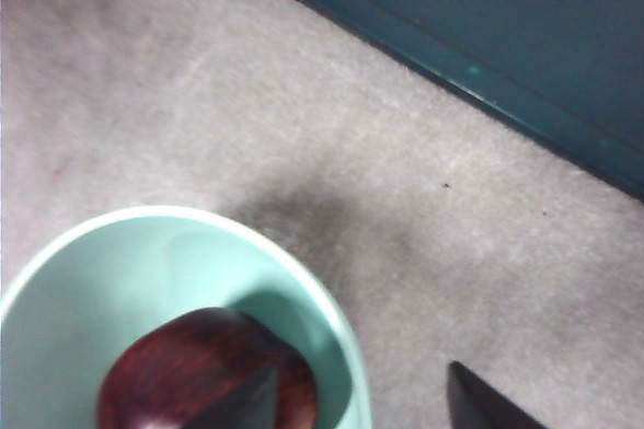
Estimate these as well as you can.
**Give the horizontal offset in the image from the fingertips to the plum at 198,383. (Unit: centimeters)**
Around 4.4cm left.

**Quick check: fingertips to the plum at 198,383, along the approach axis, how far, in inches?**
Approximately 0.3in.

